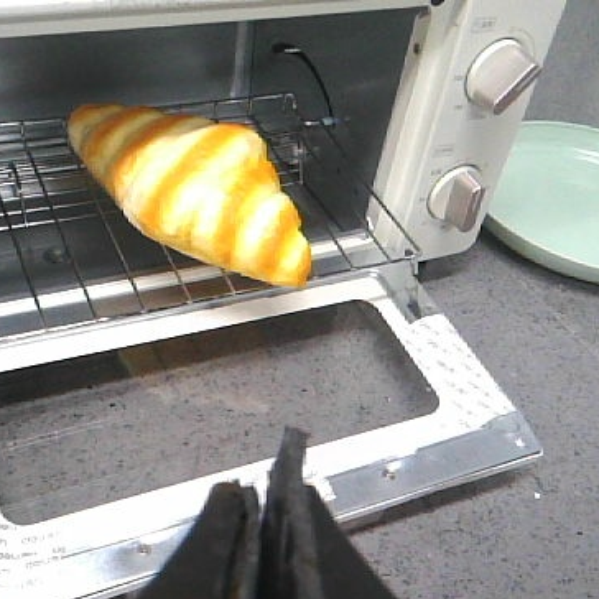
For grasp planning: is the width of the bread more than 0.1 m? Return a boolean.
False
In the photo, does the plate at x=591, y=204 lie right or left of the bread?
Right
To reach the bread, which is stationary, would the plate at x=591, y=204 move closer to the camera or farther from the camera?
Closer
